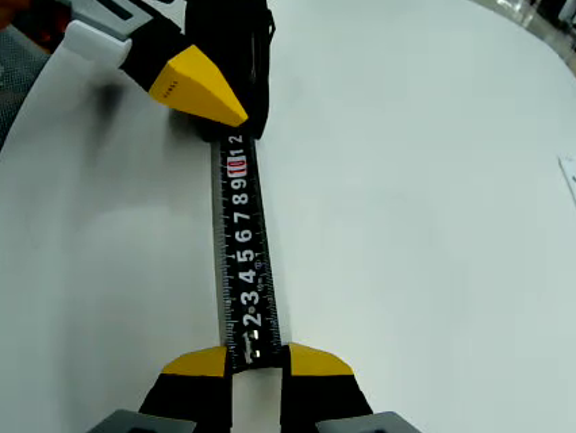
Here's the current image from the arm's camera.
i need the depth for the spot at pixel (x=384, y=271)
Answer in centimeters. 14.4
The spot at pixel (x=245, y=338) or the spot at pixel (x=467, y=279): which one is farther away from the camera? spot at pixel (x=467, y=279)
Of the spot at pixel (x=212, y=375) and the spot at pixel (x=284, y=325), which sits deeper in the scene? spot at pixel (x=284, y=325)
What's the distance to the spot at pixel (x=84, y=133) from the camera position (centimeters)? 15.6
what is distance of the spot at pixel (x=77, y=257) to the camera
Answer in centimeters. 12.8
